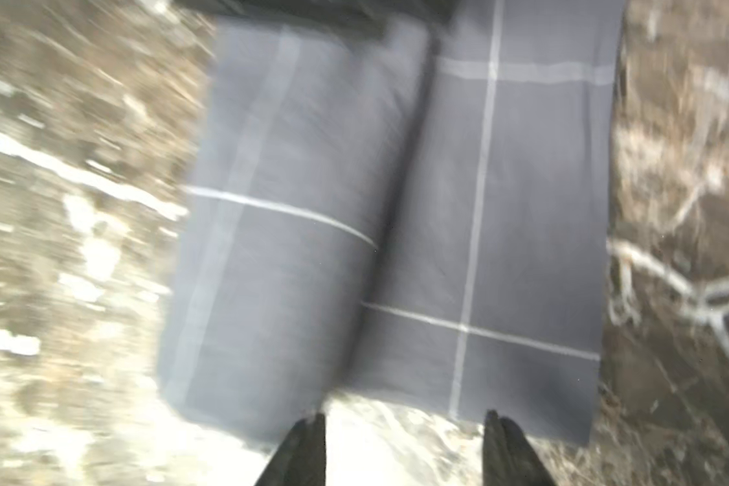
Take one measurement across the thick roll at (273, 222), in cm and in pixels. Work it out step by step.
True size ≈ 6.7 cm
Edges: (189, 207), (376, 242)
Size in pixels = sqrt((376 - 189)^2 + (242 - 207)^2) = 190 px
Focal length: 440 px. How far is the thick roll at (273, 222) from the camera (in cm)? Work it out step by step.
Depth = focal length * true size / size in pixels = 440 * 6.7 / 190 = 15.5 cm
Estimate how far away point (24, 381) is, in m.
0.209
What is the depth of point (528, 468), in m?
0.075
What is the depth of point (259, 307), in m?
0.141
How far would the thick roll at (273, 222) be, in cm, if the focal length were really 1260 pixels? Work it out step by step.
Depth = focal length * true size / size in pixels = 1260 * 6.7 / 190 = 44.4 cm
